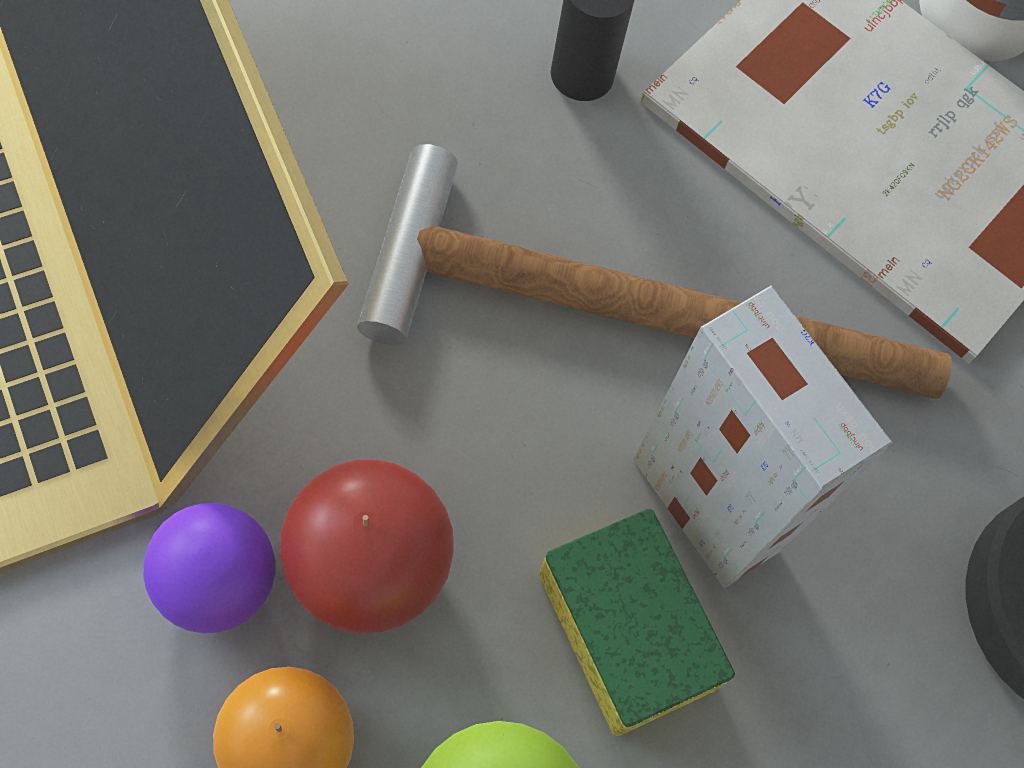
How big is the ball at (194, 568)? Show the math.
Actual size ≈ 5.9 cm
Opposite edges: (143, 568), (274, 568)
Apparent size = 274 - 143 = 131 px
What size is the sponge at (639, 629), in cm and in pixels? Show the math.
Actual size ≈ 9.0 cm
Opposite edges: (594, 532), (676, 708)
Apparent size = sqrt((676 - 594)^2 + (708 - 532)^2) = 194 px
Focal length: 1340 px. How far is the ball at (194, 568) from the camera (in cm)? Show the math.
Depth = focal length * actual size / apparent size = 1340 * 5.9 / 131 = 60.4 cm
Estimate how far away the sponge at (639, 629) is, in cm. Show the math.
Depth = focal length * actual size / apparent size = 1340 * 9.0 / 194 = 62.2 cm
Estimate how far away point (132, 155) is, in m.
0.638
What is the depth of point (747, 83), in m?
0.784
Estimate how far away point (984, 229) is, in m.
0.760
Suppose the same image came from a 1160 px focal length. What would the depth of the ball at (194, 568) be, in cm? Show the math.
Depth = focal length * actual size / apparent size = 1160 * 5.9 / 131 = 52.2 cm
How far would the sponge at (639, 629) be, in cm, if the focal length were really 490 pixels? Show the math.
Depth = focal length * actual size / apparent size = 490 * 9.0 / 194 = 22.7 cm
